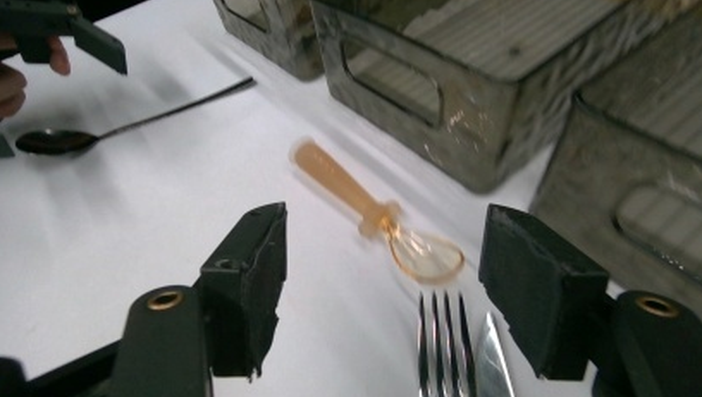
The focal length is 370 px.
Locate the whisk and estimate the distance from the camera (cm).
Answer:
(370, 208), 20.3 cm

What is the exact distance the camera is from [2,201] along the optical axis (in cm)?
27.0

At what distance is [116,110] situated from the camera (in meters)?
0.322

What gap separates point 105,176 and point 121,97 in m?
0.103

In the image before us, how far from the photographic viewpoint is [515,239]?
0.277ft

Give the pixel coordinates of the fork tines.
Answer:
(444, 337)

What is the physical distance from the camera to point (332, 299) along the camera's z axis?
0.186 m

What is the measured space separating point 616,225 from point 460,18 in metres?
0.246

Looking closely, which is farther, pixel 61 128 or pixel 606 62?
pixel 61 128

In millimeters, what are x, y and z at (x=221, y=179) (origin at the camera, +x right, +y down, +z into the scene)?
(-87, -13, 250)

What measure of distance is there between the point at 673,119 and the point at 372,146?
179 millimetres

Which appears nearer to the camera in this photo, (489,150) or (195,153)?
(489,150)

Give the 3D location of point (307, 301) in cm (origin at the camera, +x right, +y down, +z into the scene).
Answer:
(-2.2, 5.2, 18.7)

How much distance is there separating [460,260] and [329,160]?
3.69 inches

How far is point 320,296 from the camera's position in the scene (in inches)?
7.40

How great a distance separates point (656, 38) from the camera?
156 millimetres

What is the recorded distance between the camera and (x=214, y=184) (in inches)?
9.76

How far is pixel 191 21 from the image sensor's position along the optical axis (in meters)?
0.409

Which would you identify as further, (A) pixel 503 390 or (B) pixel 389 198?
(B) pixel 389 198
